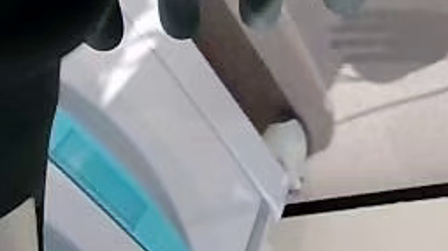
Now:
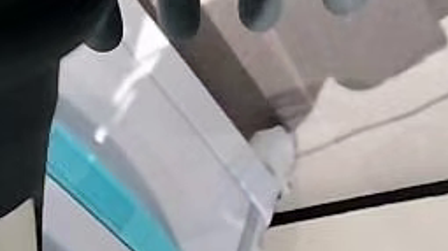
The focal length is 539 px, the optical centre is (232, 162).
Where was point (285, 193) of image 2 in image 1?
[297, 188]
